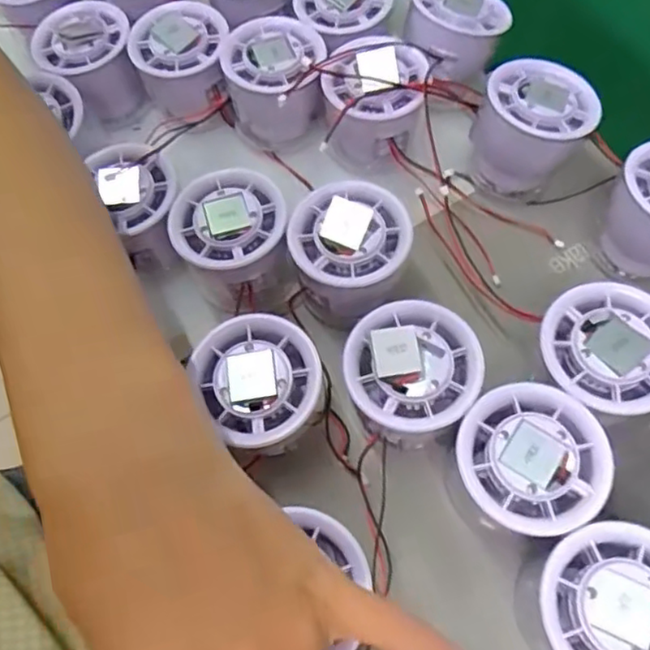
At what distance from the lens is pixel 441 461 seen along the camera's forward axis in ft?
0.986

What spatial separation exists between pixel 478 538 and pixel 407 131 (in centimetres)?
20.8

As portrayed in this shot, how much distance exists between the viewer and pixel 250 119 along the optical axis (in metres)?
0.367

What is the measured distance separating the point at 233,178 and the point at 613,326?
188 mm

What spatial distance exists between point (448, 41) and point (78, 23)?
0.213 meters

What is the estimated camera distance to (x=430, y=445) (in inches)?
11.84

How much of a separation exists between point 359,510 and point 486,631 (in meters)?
0.073

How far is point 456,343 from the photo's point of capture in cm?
27.3

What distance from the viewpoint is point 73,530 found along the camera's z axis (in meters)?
0.167

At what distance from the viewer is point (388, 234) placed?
30.0cm

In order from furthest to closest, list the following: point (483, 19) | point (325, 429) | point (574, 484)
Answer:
point (483, 19), point (325, 429), point (574, 484)

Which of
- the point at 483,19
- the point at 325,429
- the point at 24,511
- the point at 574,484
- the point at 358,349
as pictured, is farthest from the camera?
the point at 24,511

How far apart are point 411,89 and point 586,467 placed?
0.203 meters

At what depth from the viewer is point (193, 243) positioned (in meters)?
0.311

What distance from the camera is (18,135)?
234mm

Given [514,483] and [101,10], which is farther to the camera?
[101,10]

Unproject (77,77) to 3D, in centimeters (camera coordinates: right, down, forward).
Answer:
(-14.0, -14.0, 35.3)

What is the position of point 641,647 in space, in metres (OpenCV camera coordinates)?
(0.107, 0.109, 0.221)

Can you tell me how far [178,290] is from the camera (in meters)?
0.344

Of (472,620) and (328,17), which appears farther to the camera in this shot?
(328,17)

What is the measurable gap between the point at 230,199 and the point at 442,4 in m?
0.170

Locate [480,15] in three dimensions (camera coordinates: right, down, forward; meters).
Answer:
(0.088, -0.175, 0.353)

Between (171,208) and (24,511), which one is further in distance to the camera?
(24,511)
